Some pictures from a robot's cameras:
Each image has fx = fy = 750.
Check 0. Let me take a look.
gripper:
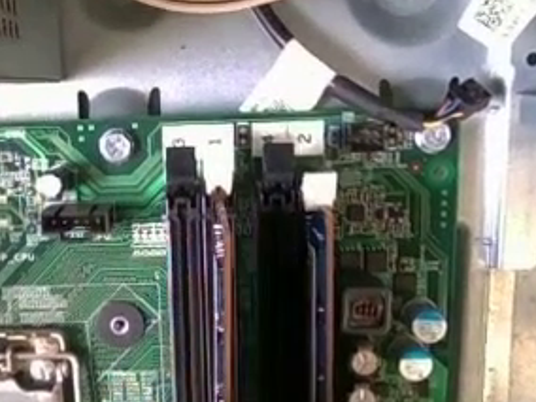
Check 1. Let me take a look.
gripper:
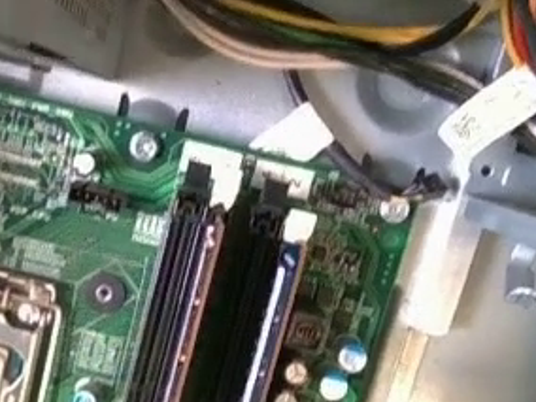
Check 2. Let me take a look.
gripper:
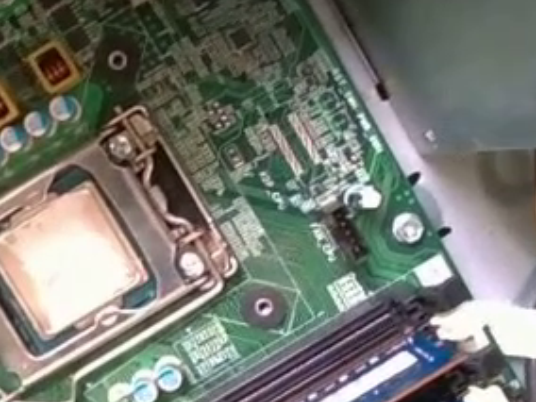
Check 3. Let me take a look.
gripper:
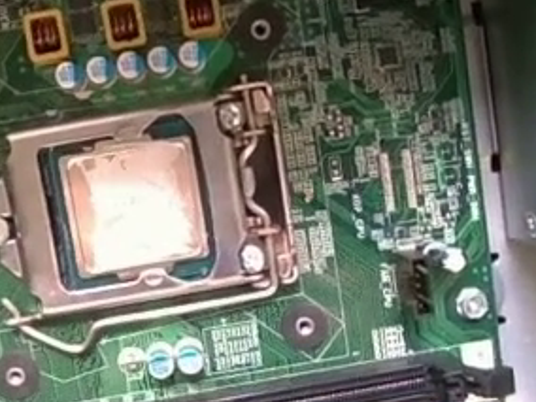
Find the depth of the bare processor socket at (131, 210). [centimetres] about 17.8 cm
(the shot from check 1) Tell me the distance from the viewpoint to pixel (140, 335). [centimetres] about 21.1 cm
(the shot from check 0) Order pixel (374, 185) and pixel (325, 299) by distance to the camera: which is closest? pixel (325, 299)
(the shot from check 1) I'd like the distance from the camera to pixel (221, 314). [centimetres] about 19.7 cm
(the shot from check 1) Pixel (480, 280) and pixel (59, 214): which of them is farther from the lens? pixel (480, 280)
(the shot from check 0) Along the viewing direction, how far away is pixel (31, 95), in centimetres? about 17.6 cm
